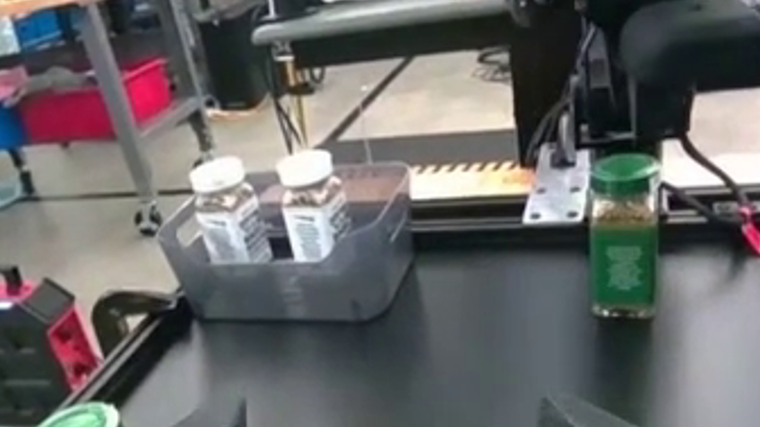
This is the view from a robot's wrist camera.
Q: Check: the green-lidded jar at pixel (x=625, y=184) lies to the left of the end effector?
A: Nope.
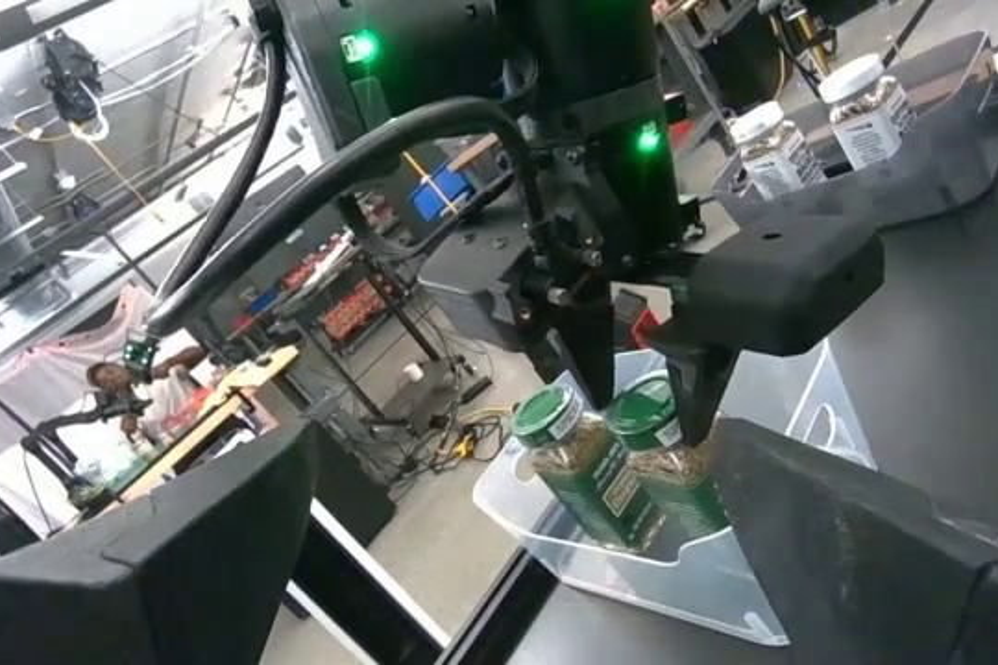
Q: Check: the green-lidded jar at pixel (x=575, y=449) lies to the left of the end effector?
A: Nope.
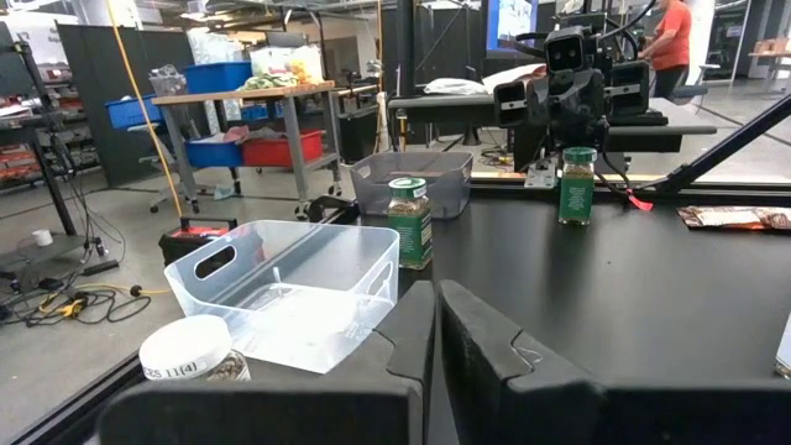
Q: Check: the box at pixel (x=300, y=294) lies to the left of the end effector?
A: Yep.
